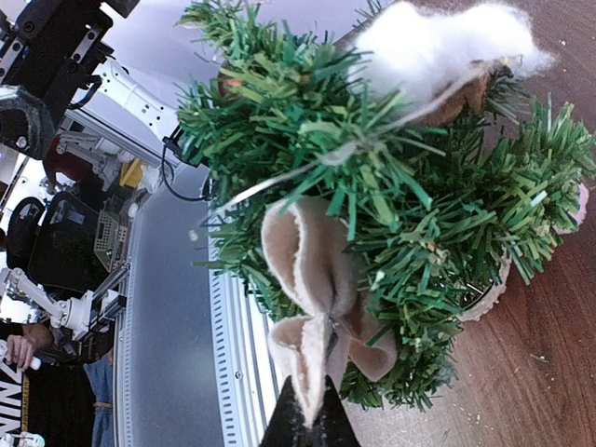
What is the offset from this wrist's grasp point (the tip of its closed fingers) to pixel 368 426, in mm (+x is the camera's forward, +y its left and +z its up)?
(175, -64, -151)

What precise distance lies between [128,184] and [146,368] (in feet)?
2.219

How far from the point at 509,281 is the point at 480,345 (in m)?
0.064

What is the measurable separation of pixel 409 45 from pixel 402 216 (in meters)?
0.049

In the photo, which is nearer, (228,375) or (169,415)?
(228,375)

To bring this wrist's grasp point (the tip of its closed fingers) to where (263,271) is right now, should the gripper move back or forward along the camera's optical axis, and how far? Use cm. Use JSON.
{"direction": "forward", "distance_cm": 3.1}

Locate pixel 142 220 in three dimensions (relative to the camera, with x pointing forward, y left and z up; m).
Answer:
(0.870, 0.484, 0.004)

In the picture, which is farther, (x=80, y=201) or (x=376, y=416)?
(x=80, y=201)

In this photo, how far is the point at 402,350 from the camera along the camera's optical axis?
97 millimetres

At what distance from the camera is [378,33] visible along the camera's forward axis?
80mm

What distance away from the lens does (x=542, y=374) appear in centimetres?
19.0

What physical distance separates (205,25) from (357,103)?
0.088 meters

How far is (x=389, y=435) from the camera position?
0.818 ft

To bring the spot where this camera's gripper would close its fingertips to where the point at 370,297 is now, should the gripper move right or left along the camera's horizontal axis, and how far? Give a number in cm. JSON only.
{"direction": "right", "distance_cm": 2.0}

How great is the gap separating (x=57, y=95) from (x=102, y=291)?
0.889 meters

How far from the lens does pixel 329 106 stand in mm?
80

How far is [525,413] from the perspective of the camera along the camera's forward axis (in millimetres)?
184

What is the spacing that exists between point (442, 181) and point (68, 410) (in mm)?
1092

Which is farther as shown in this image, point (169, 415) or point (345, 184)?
point (169, 415)

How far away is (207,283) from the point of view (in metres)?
0.523

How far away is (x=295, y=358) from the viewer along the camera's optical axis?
8.3 cm

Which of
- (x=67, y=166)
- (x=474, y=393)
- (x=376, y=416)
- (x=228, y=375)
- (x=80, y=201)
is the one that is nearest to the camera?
(x=474, y=393)

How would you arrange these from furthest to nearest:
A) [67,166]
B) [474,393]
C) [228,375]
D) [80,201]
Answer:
[67,166]
[80,201]
[228,375]
[474,393]

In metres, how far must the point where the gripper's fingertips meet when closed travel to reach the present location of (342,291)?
0.035

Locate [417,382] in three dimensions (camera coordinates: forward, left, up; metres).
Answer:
(0.099, -0.042, -0.058)

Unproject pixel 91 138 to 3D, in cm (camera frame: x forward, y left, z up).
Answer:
(112.2, 90.9, 35.9)

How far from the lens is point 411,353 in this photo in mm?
97
